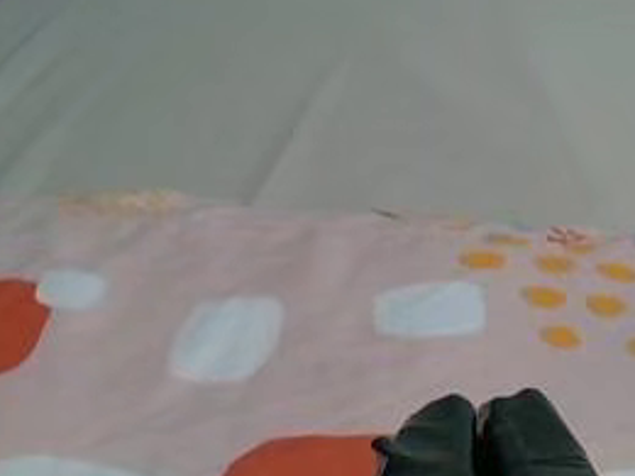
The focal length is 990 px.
Operator: What is the distance between the camera and the surface at (497, 250)?
Robot: 357 millimeters
Operator: What is the distance between the camera and the surface at (558, 377)?
Robot: 300 millimeters
Operator: What is the distance between the camera and the surface at (433, 267)?
Robot: 343 millimeters
Operator: What is the distance between the camera and the surface at (30, 352)?
Robot: 326 millimeters
Operator: What is the distance between the camera and the surface at (567, 465)?
Robot: 83 millimeters
Operator: What is the distance between the camera and the surface at (523, 430)?
Robot: 90 millimeters
Operator: I'd like the distance from the camera to the surface at (196, 164).
Robot: 683 millimeters
Operator: Please compute the straight-line distance between the surface at (433, 267) and the surface at (567, 465).
Robot: 260 millimeters
